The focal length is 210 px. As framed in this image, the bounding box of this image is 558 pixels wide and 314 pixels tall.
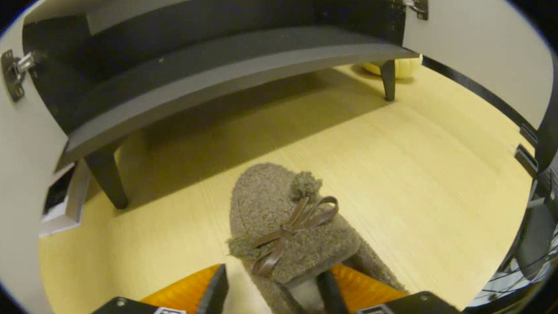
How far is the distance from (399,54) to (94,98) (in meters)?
0.440

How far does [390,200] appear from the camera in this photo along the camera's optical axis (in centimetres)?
19.9

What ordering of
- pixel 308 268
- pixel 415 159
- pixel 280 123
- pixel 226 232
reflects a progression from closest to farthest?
pixel 308 268 < pixel 226 232 < pixel 415 159 < pixel 280 123

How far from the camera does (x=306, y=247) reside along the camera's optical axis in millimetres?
101

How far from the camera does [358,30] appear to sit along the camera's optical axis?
0.317 m

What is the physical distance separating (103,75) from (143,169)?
22.3 cm

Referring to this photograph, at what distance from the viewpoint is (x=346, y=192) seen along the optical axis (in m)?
0.212

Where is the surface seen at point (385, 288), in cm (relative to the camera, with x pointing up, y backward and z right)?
(-7.8, -8.0, 5.9)

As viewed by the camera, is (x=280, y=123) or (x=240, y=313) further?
(x=280, y=123)

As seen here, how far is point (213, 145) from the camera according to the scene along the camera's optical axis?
28.2 centimetres

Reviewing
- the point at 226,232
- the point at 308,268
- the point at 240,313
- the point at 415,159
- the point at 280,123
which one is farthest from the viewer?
the point at 280,123

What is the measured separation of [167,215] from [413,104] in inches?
17.64

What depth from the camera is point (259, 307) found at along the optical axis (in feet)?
0.436

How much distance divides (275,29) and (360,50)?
190 millimetres

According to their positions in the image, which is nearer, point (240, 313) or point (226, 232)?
point (240, 313)

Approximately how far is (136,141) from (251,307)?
13.54 inches

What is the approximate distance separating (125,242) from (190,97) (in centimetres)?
19.6

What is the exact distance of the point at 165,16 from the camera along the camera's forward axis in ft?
0.825

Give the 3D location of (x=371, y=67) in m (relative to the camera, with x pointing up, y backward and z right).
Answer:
(0.229, -0.403, 0.213)

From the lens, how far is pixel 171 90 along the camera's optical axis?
0.163 metres

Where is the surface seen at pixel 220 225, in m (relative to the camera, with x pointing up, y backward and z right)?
(-0.078, -0.193, -0.058)

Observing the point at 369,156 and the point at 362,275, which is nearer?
the point at 362,275

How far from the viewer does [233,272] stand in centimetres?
15.7
